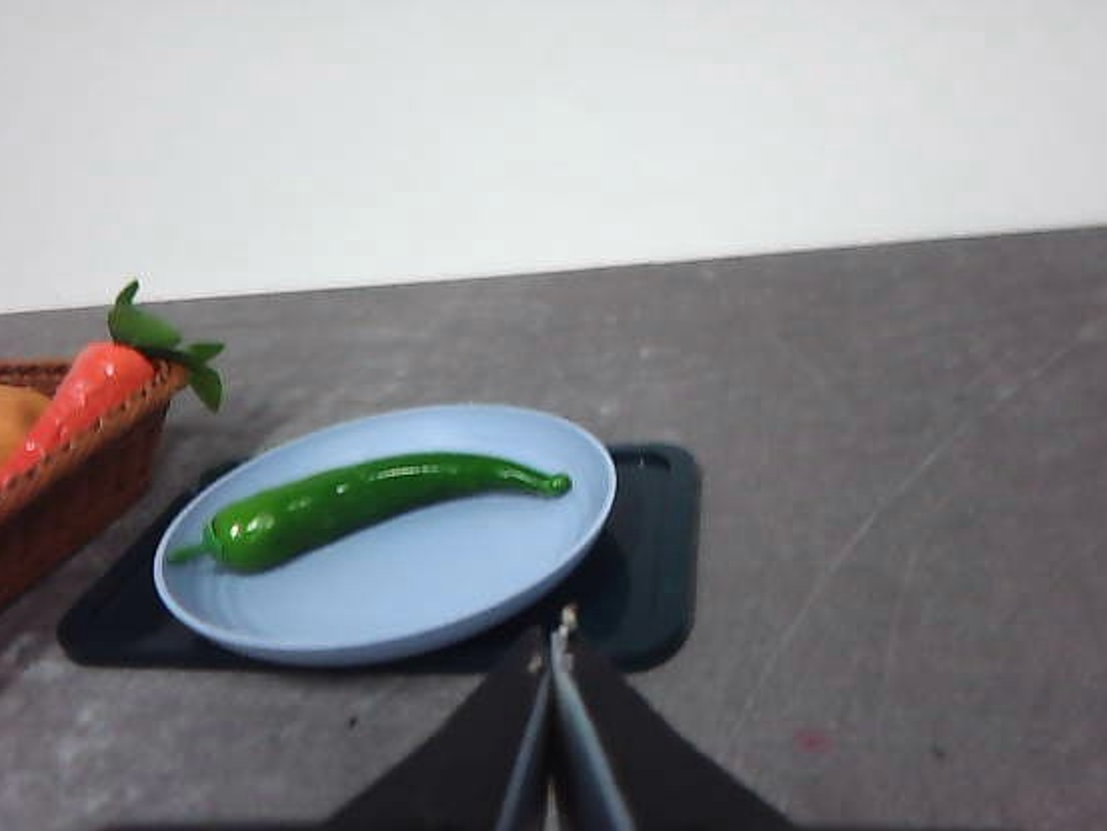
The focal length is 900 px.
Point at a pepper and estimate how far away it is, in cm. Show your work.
Position in the image: (259, 531)
Endpoints: (173, 550), (517, 464)
Size in the image = √((517 − 173)² + (550 − 464)²) = 355 px
Actual size ≈ 15.6 cm
Depth = focal length × actual size ÷ size in the image = 900 × 15.6 ÷ 355 = 39.5 cm
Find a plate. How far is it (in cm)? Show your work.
Position in the image: (419, 581)
Endpoints: (162, 601), (614, 471)
Size in the image = √((614 − 162)² + (601 − 471)²) = 470 px
Actual size ≈ 19.2 cm
Depth = focal length × actual size ÷ size in the image = 900 × 19.2 ÷ 470 = 36.8 cm
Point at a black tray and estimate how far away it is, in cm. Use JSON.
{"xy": [631, 589], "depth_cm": 36.5}
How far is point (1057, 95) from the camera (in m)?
0.645
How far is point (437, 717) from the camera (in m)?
0.323
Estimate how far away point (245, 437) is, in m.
0.557
